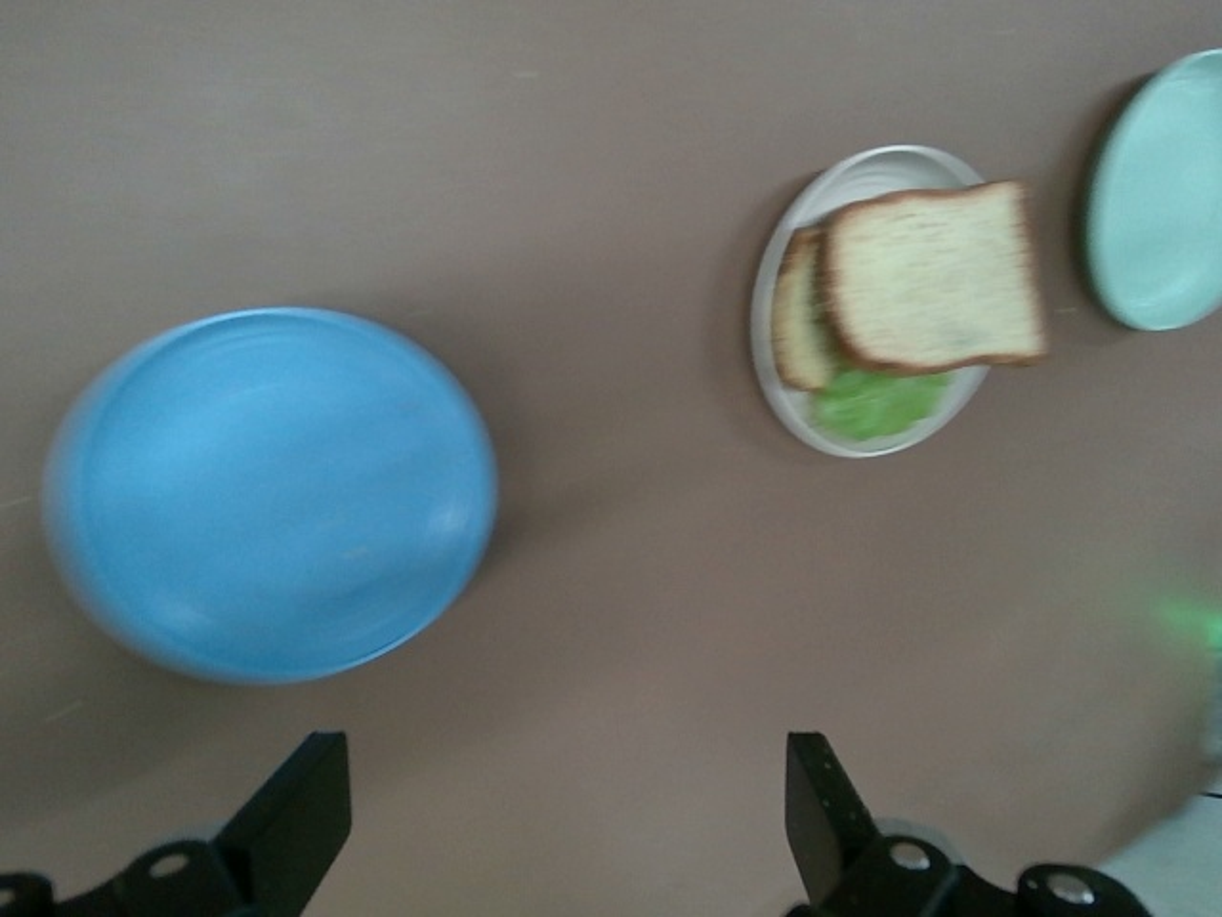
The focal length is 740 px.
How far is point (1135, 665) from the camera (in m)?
0.747
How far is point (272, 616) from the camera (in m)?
0.404
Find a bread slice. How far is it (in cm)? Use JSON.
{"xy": [927, 272], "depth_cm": 44.8}
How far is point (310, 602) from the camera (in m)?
0.411
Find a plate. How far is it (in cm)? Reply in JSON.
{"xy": [270, 495], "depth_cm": 38.8}
